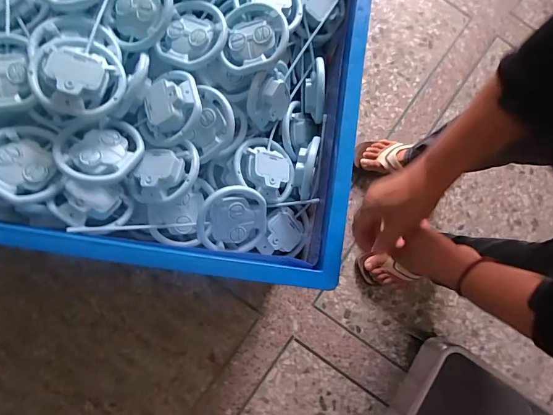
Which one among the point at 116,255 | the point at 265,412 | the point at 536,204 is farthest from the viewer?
the point at 536,204

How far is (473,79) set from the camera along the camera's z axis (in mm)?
1075

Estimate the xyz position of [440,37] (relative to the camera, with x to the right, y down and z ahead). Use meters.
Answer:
(0.511, -0.528, 1.092)

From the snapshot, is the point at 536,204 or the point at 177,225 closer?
the point at 177,225

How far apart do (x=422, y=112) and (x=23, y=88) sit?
97.2 centimetres

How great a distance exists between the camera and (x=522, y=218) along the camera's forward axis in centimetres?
103.2

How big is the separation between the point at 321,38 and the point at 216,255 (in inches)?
16.42

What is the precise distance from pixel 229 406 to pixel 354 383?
1.041 feet

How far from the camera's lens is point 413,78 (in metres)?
1.059

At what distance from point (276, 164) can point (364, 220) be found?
0.183 metres

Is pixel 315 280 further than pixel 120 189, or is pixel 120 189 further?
pixel 120 189

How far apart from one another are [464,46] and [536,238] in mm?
616

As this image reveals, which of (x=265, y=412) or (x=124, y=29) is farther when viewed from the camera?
(x=265, y=412)

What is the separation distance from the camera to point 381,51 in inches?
41.69

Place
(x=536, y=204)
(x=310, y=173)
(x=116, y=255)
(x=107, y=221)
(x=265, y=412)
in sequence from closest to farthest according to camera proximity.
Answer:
(x=116, y=255) → (x=107, y=221) → (x=310, y=173) → (x=265, y=412) → (x=536, y=204)

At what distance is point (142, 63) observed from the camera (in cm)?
49.1

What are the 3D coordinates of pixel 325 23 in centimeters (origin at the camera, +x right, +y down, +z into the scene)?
(8.3, -31.1, 59.4)

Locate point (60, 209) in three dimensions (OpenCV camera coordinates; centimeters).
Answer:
(-27.7, 0.2, 44.9)

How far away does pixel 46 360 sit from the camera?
792 mm

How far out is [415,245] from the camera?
0.400 m

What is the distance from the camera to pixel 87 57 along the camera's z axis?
44.3cm

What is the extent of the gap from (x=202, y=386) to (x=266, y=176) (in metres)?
0.595

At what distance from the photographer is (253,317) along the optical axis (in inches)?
34.62
